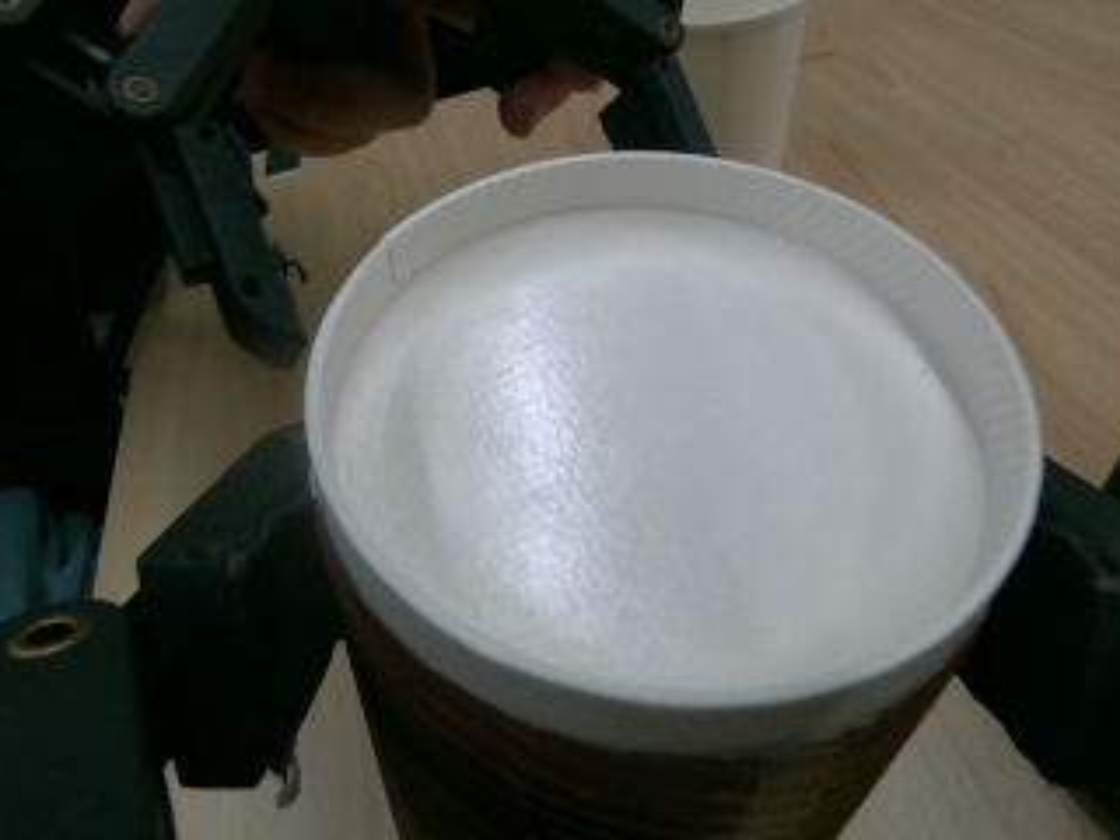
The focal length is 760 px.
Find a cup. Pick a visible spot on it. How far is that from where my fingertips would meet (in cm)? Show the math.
Where the fingertips would meet: at (625, 463), depth ≈ 11.2 cm
Cup: at (663, 456), depth ≈ 7.5 cm
Forward = object depth − fingertip depth = 7.5 − 11.2 = -3.7 cm
Right of the fingertips ≈ 0.1 cm
Down from the fingertips ≈ -0.3 cm
Total distance = √(forward² + right² + down²) = √((-3.7)² + 0.1² + (-0.3)²) = 3.7 cm
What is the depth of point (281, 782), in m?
0.208
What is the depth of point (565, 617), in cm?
6.6
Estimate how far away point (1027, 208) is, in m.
0.320
